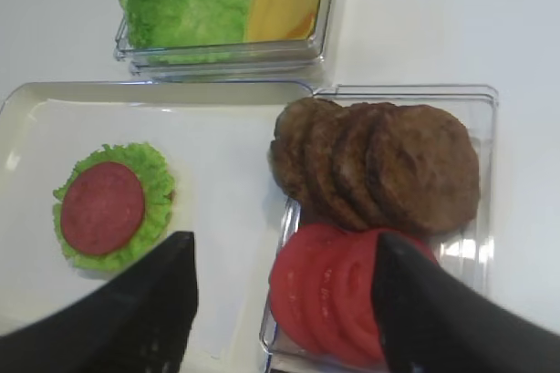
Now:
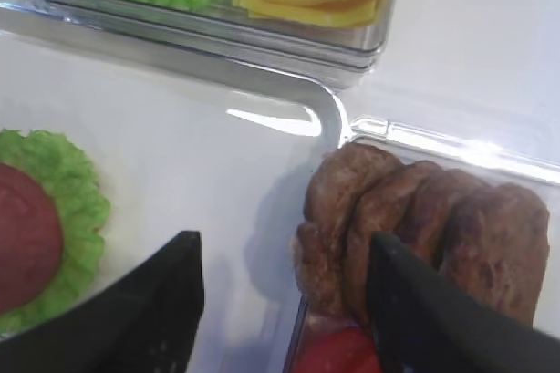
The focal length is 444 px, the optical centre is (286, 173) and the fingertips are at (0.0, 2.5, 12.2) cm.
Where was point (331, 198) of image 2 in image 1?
[288, 121]
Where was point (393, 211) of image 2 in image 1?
[333, 126]
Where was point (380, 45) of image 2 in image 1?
[318, 38]
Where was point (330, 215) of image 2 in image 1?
[288, 130]
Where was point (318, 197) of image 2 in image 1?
[280, 121]
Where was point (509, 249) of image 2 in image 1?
[428, 146]
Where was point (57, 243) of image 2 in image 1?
[142, 207]
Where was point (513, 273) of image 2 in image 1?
[440, 167]
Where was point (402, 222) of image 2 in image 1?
[341, 135]
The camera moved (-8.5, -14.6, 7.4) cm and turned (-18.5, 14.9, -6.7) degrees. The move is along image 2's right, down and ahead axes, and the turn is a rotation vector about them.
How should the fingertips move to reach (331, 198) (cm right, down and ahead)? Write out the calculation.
In image 1: (288, 121)
Lens distortion: small
Corrected for the turn = (288, 121) rotated by (18.5, -14.9, 6.7) degrees = (180, -48)
Parallax in y = -48 − 198 = -246 px
Pixels from centre = -48 − 173 = -221 px
Depth = (focal length × move down − pixels from centre × move ahead) ÷ parallax = (444 × (-14.6) − (-221) × 7.4) ÷ (-246) = (-6482.4 − (-1635.4)) ÷ (-246) = -4847 ÷ (-246) = 19.7 cm
Right of the camera = (x − centre x) × depth ÷ focal length = (331 − 286) × 19.7 ÷ 444 = 2.0 cm
Down from the camera = (y − centre y) × depth ÷ focal length = (198 − 173) × 19.7 ÷ 444 = 1.1 cm
From the fingertips = (right, down, depth) − fingertips = (2.0, 1.1, 19.7) − (0.0, 2.5, 12.2) = (2.0, -1.4, 7.5) cm
Would the fingertips close on that exact spot? no
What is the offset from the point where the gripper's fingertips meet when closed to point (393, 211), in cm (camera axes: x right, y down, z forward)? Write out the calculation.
In image 1: (333, 126)
Lens distortion: small
Corrected for the turn = (333, 126) rotated by (18.5, -14.9, 6.7) degrees = (230, -31)
Parallax in y = -31 − 211 = -242 px
Pixels from centre = -31 − 173 = -204 px
Depth = (focal length × move down − pixels from centre × move ahead) ÷ parallax = (444 × (-14.6) − (-204) × 7.4) ÷ (-242) = (-6482.4 − (-1509.6)) ÷ (-242) = -4972.8 ÷ (-242) = 20.5 cm
Right of the camera = (x − centre x) × depth ÷ focal length = (393 − 286) × 20.5 ÷ 444 = 4.9 cm
Down from the camera = (y − centre y) × depth ÷ focal length = (211 − 173) × 20.5 ÷ 444 = 1.8 cm
From the fingertips = (right, down, depth) − fingertips = (4.9, 1.8, 20.5) − (0.0, 2.5, 12.2) = (4.9, -0.7, 8.3) cm
Would the fingertips close on that exact spot? no
